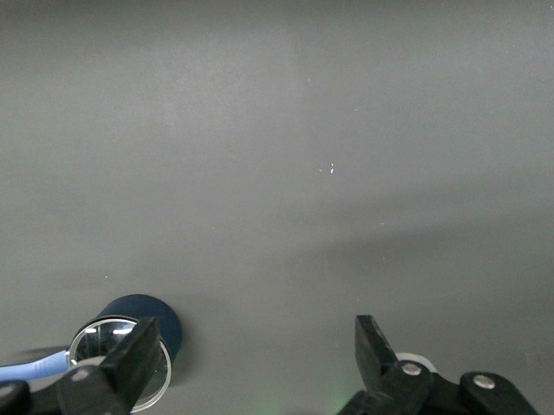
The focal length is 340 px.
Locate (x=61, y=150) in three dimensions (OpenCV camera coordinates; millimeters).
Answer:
(-365, -103, 557)

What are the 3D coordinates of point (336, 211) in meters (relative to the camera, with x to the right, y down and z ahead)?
(0.097, 0.000, 0.576)

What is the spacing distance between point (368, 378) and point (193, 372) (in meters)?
0.618

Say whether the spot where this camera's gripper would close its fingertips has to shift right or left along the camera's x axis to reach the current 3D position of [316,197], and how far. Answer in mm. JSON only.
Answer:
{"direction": "right", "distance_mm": 72}

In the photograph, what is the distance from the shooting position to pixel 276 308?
0.619m

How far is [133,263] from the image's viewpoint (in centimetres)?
60.3

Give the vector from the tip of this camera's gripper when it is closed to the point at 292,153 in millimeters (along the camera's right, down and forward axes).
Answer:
(31, -158, 391)

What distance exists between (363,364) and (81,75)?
597 millimetres

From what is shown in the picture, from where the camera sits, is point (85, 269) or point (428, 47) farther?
point (85, 269)

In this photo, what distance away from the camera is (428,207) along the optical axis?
572 mm

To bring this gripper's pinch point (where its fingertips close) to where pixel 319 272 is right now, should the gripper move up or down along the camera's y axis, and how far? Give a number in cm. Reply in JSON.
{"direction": "down", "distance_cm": 4.8}

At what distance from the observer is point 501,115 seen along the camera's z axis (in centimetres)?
53.5

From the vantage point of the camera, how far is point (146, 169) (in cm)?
56.3

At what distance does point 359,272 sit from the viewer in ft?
1.970

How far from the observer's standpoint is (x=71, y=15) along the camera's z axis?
1.674ft

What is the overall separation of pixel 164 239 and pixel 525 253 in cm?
63.8

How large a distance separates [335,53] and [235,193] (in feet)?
0.901

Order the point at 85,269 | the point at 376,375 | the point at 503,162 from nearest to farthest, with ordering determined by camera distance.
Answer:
the point at 376,375, the point at 503,162, the point at 85,269

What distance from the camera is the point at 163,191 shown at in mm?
572

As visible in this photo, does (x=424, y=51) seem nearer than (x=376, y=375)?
No

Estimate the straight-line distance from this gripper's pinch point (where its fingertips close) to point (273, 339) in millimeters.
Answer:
503

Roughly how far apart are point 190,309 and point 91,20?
1.661 ft

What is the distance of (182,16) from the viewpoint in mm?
509

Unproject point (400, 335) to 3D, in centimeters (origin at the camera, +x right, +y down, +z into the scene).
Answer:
(22.6, 23.5, 62.7)

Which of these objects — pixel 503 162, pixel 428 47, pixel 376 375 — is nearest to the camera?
pixel 376 375

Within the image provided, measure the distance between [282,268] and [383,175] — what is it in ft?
0.775
